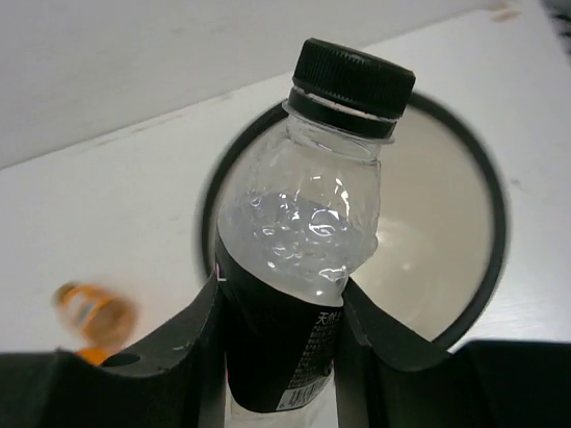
Seen from the camera, the point at (555, 44) lies at a depth of 19.5 in.
Seen from the camera, the point at (560, 324) lies at a depth of 16.0 in.
Seen from the camera, the point at (76, 95) lies at a depth of 23.3 in.
Seen from the camera, the point at (61, 107) lies at a depth of 24.0 in.
Seen from the camera, the point at (504, 90) lies at a depth of 19.5 in.
Seen from the camera, the point at (333, 75) lies at a depth of 4.1 in.
